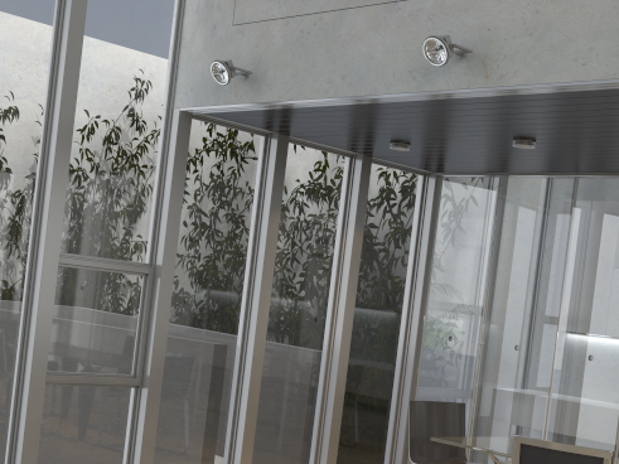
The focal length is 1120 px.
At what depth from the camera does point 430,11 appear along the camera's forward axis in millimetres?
6151

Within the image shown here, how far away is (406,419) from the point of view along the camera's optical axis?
9439 millimetres

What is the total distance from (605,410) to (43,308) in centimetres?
408

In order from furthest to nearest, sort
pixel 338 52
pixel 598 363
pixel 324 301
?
pixel 324 301, pixel 598 363, pixel 338 52

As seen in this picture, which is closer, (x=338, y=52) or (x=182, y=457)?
(x=338, y=52)

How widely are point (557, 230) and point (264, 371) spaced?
2508mm

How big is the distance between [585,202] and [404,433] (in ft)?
8.18

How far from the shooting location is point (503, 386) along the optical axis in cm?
879

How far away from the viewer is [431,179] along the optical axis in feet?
31.4

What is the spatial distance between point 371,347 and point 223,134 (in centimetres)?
232

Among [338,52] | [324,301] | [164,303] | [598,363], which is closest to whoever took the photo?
[338,52]

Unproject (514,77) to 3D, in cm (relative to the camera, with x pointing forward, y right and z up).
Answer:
(569, 103, 77)

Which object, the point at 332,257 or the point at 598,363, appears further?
the point at 332,257

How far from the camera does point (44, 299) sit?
275 inches

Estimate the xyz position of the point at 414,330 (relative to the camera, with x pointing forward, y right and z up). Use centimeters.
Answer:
(951, 89, -85)

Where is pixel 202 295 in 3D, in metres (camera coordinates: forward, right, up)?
(8.00, -0.77, -0.46)

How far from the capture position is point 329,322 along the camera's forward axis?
8.91m

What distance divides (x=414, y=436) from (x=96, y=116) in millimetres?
2966

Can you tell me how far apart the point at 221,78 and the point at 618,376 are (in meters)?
3.57

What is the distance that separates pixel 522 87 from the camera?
5647 millimetres

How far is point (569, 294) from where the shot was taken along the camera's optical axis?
8.51m

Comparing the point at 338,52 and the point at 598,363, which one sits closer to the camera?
the point at 338,52

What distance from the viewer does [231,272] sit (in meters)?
8.18
